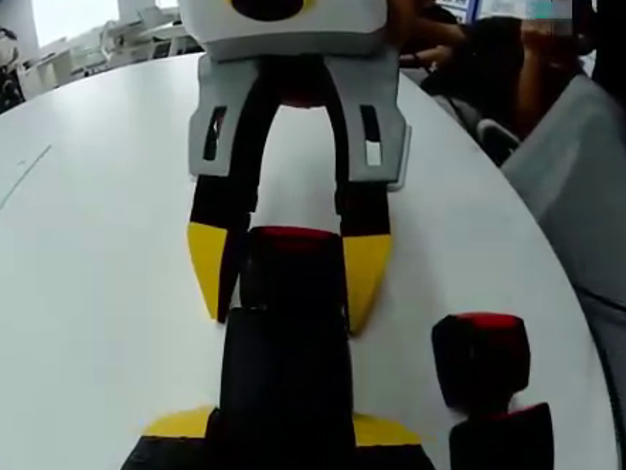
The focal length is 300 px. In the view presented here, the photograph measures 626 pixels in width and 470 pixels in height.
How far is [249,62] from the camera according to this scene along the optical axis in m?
0.121

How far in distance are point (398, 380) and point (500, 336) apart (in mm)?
56

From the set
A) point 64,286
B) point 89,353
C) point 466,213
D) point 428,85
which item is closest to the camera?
point 89,353

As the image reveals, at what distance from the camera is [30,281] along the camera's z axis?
136mm

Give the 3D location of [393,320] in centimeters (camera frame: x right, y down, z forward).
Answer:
(4.4, 4.5, 15.5)

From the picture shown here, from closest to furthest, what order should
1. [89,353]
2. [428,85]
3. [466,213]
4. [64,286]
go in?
[89,353], [64,286], [466,213], [428,85]

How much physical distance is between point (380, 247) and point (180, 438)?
0.346 feet

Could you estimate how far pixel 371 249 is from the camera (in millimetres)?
127

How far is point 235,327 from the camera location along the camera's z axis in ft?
0.364

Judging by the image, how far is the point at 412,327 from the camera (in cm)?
15.3

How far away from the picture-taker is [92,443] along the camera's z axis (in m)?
0.084

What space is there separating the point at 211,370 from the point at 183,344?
0.066ft

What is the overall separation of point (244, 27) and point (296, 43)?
0.022 m

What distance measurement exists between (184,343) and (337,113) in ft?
0.434

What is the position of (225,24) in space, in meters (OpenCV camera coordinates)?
(-0.030, -0.085, 0.094)

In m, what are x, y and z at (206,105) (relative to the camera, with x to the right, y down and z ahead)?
(-0.049, -0.064, 0.129)

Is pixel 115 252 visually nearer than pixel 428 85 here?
Yes

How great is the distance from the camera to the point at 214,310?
136 mm

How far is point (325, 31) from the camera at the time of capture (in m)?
0.097

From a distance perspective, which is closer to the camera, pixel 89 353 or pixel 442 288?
pixel 89 353

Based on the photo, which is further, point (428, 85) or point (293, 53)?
point (428, 85)

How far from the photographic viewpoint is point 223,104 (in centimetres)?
12.8

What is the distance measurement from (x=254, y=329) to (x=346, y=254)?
4.9 cm
